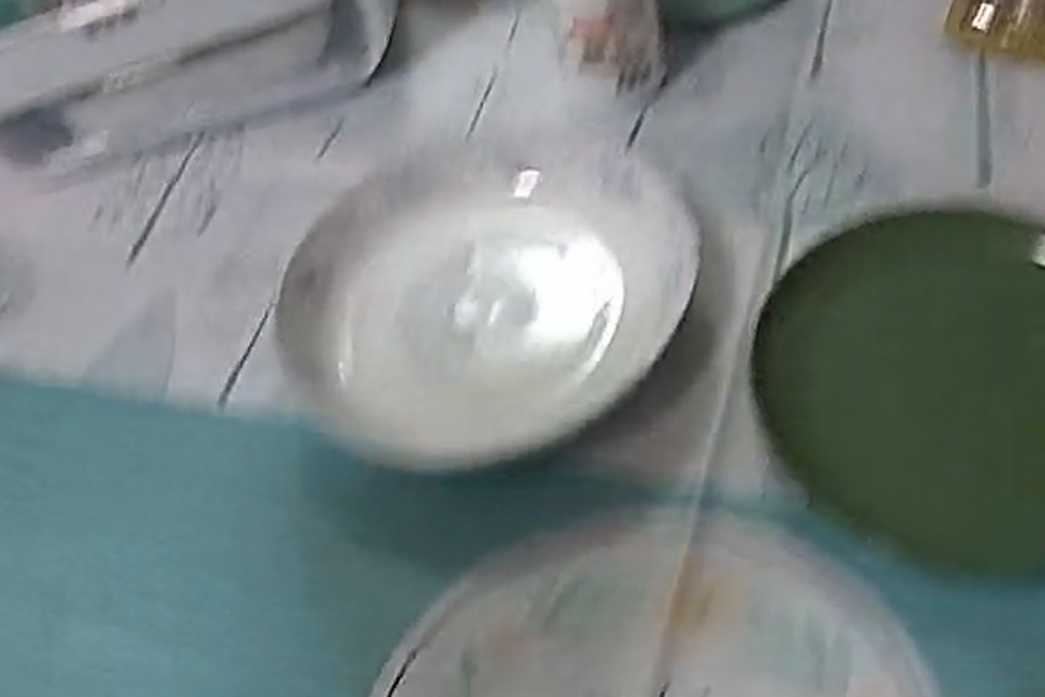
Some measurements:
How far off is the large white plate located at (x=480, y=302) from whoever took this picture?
~46.3 cm
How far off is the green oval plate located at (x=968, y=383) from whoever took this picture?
~41.4 cm
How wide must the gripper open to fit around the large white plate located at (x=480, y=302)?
~18.2 cm
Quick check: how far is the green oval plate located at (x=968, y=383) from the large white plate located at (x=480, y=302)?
~20.6 cm
